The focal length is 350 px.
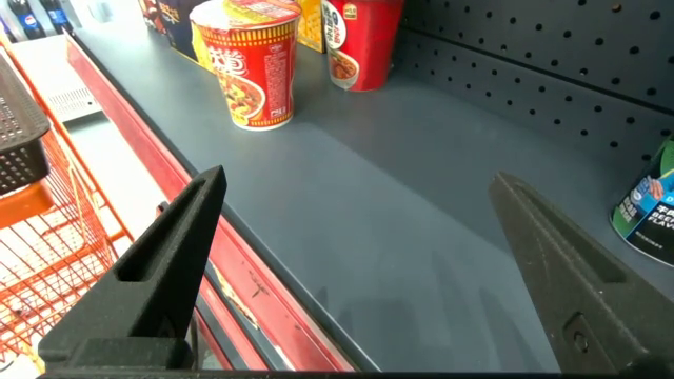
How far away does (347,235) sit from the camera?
262mm

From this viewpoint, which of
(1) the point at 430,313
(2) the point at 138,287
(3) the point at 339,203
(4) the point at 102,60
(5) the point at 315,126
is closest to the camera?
(2) the point at 138,287

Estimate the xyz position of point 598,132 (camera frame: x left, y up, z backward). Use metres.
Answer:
(-0.250, 0.053, -0.326)

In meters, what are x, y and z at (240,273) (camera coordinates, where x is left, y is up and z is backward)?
(0.076, -0.068, -0.273)

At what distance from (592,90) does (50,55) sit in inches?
79.66

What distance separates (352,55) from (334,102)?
5.7cm

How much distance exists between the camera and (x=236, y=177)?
30.7 cm

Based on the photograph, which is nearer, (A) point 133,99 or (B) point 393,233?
(B) point 393,233

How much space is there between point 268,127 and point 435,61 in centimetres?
21.8

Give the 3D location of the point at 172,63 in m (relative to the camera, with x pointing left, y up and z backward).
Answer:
(0.228, 0.172, -0.475)

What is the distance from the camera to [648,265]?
24.8cm

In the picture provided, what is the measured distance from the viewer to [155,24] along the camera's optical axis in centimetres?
54.5

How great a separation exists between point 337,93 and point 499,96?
18.3 centimetres

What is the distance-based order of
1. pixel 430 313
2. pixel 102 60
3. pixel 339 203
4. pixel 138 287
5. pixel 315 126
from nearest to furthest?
pixel 138 287
pixel 430 313
pixel 339 203
pixel 315 126
pixel 102 60

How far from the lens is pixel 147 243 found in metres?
0.085

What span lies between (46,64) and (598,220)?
81.33 inches

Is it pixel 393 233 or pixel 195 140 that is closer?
pixel 393 233

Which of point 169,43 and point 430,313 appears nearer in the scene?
point 430,313

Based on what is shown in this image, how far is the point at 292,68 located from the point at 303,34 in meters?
0.198

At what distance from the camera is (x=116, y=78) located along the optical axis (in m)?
0.446

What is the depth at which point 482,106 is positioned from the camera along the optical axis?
39.5 cm

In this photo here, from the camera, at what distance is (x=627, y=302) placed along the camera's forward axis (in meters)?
0.071

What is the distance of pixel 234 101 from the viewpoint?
34.8 centimetres
